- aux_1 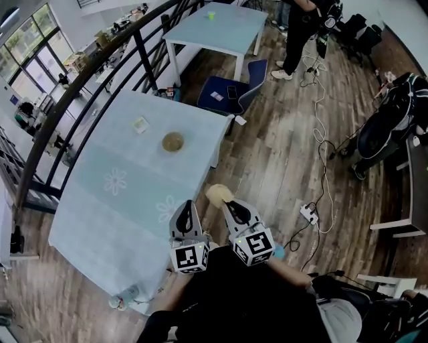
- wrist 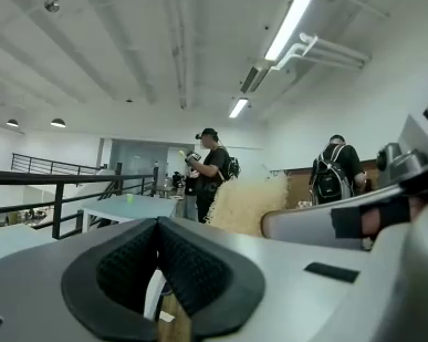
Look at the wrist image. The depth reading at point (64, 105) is 13.2 ft.
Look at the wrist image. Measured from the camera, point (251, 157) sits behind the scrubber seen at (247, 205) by 18.8 ft.
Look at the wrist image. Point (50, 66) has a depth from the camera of 7.4 ft.
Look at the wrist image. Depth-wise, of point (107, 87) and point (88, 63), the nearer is point (88, 63).
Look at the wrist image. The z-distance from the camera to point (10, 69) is 5.1 ft.
